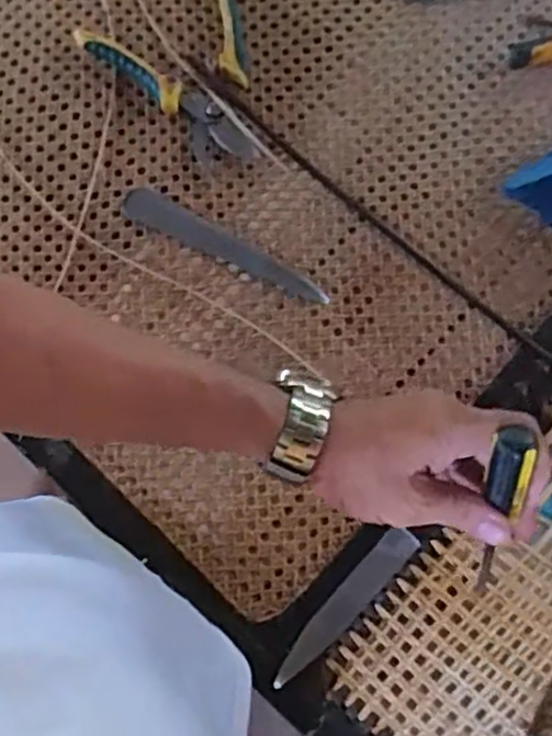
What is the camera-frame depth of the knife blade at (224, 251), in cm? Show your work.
Edges: (123, 197), (327, 299)
True span across the line of sight ~ 18.3 cm
Apparent span = sqrt((327 - 123)**2 + (299 - 197)**2) = 228 px
Focal length ~ 740 px
Distance = focal length * true span / apparent span = 740 * 18.3 / 228 = 59.4 cm
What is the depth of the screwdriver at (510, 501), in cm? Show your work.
Edges: (523, 425), (476, 591)
True span across the line of sight ~ 10.5 cm
Apparent span = sqrt((523 - 476)**2 + (591 - 425)**2) = 173 px
Distance = focal length * true span / apparent span = 740 * 10.5 / 173 = 44.9 cm
